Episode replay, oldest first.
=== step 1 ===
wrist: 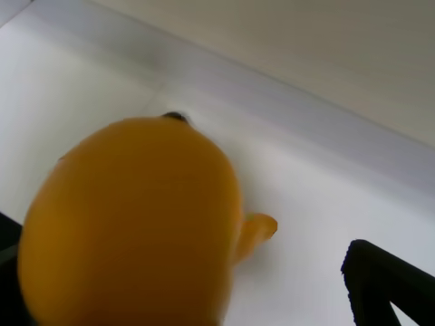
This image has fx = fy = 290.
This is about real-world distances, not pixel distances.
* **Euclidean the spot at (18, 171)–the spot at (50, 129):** 3.8 cm
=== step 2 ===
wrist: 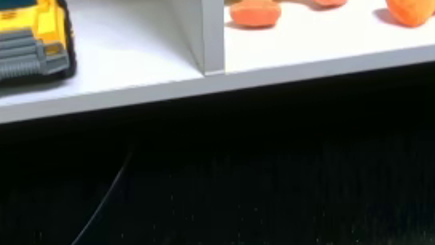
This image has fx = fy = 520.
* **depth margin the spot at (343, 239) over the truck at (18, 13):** 4.8 cm
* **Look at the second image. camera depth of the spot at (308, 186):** 37.0 cm
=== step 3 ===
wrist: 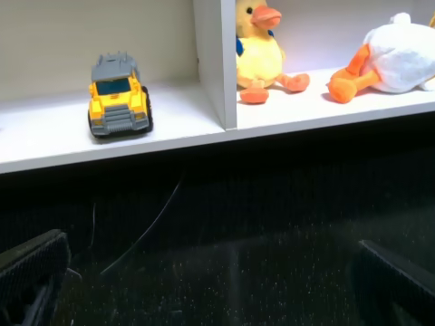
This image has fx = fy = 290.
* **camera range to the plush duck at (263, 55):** 34.7 cm
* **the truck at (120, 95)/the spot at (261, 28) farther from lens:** The spot at (261, 28)
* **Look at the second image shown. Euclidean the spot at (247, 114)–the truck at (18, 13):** 22.8 cm
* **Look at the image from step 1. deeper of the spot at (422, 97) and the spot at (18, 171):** The spot at (422, 97)
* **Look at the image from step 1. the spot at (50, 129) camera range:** 20.6 cm
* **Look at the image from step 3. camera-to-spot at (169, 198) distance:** 36.6 cm
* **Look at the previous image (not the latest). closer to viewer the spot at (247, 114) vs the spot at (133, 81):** The spot at (133, 81)
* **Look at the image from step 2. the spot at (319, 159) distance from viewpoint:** 39.7 cm
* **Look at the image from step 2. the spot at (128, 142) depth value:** 42.1 cm
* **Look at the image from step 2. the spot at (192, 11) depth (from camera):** 31.1 cm
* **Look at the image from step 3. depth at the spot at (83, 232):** 31.9 cm
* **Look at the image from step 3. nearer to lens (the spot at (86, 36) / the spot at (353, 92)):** The spot at (353, 92)
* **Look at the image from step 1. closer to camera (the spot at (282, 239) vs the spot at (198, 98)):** The spot at (282, 239)
